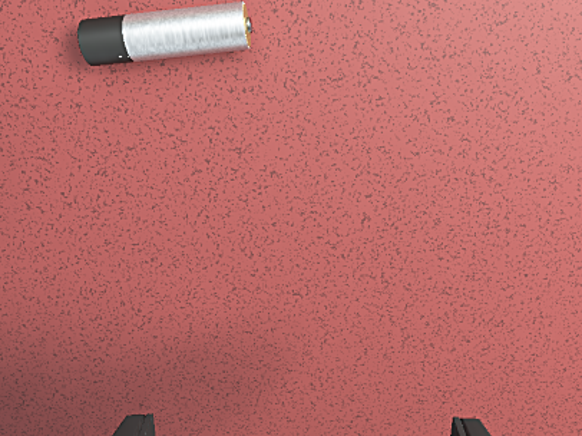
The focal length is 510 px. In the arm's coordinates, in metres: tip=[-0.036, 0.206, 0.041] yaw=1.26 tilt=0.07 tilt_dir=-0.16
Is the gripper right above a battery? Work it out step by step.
Battery: at (165, 33)
Spot straight below the gripper: (301, 256)
Gap right in the picture: about -0.041 m
Gap up in the picture: about 0.085 m
Picture right, in the arm's axes = (cos(yaw), sin(yaw)) = (cos(1.26), sin(1.26)) = (0.306, 0.952)
Picture up, in the arm's axes = (-sin(yaw), cos(yaw)) = (-0.952, 0.306)
Move = gap right * picture right + gap up * picture up = -0.041 * (0.306, 0.952) + 0.085 * (-0.952, 0.306) = (-0.093, -0.013) m
New position = tip + move = (-0.036, 0.206) + (-0.093, -0.013) = (-0.129, 0.193) m
Length of the move = sqrt((-0.093)^2 + (-0.013)^2) = 0.094 m
Lined up (within 0.02 m)? 0.094 >= 0.02, so no
